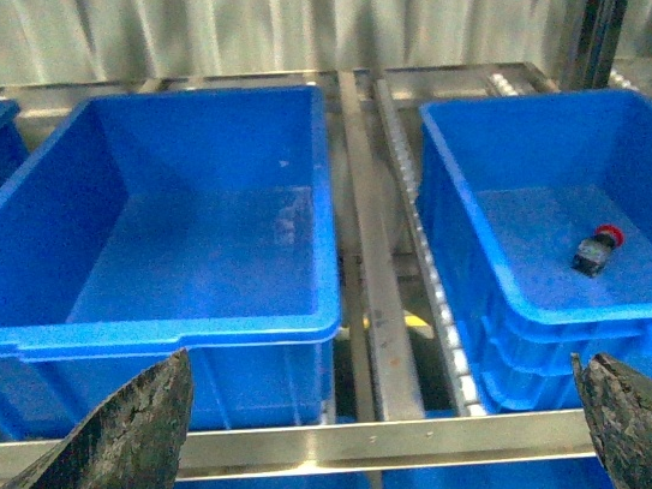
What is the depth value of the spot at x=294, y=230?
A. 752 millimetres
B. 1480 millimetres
A. 752 millimetres

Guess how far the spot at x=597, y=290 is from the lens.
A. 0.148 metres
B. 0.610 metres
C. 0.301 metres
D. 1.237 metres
B. 0.610 metres

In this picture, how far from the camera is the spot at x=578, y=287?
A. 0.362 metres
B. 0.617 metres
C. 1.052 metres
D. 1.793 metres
B. 0.617 metres

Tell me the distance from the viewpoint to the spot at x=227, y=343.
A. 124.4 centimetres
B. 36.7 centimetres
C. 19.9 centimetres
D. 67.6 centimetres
B. 36.7 centimetres

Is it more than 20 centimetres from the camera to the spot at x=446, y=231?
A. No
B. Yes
B. Yes

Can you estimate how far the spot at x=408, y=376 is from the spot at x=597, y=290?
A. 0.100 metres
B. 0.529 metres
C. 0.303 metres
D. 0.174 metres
C. 0.303 metres

